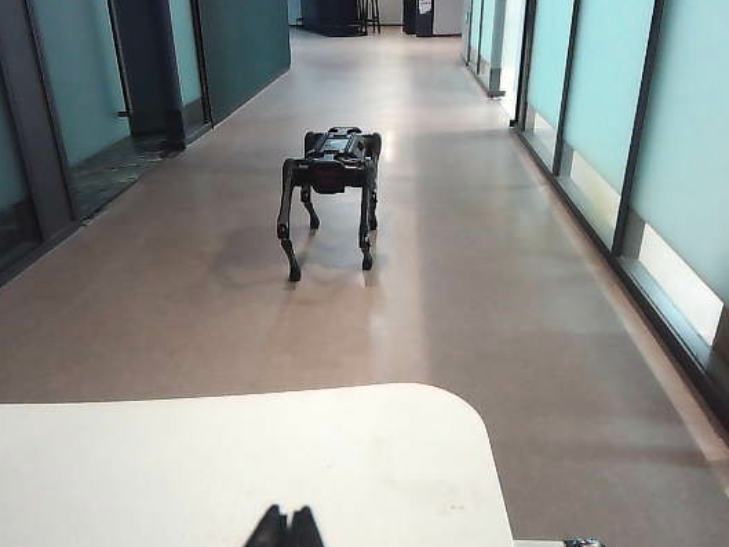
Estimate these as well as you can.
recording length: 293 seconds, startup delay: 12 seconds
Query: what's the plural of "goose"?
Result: the plural of "goose" is "geese".
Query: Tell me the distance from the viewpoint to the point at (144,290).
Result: 6.8ft
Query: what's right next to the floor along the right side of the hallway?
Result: there's a row of pale bluish-green glass panels with dark frames next to it.
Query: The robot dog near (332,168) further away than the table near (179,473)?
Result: yes
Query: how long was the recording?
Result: the recording was 293 seconds long.
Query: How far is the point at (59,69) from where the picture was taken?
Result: 9.1ft
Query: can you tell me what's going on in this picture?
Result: a black four-legged robot is standing in a hallway lined with glass panels, with a white tabletop and the dark tips of a gripper in the foreground.
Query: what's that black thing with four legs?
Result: it's a robot dog.
